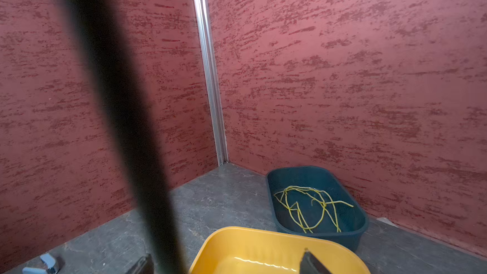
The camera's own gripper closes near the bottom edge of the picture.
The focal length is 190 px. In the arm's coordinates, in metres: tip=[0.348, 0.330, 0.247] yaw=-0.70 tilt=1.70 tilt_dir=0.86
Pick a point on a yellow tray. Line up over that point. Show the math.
Yellow tray: at (244, 269)
Spot straight below the gripper: below the image
Error right in the image ≈ 0.009 m
Error up in the image ≈ 0.192 m
Image right, in the arm's axes = (cos(yaw), sin(yaw)) = (cos(-0.70), sin(-0.70)) = (0.765, -0.644)
Image up, in the arm's axes = (-sin(yaw), cos(yaw)) = (0.644, 0.765)
Move = error right × image right + error up × image up = 0.009 × (0.765, -0.644) + 0.192 × (0.644, 0.765) = (0.131, 0.141) m
Target = tip + move = (0.348, 0.330) + (0.131, 0.141) = (0.479, 0.471) m
Length of the move = √(0.131² + 0.141²) = 0.192 m
Lined up before the move (within 0.02 m)? 0.192 ≥ 0.02, so no
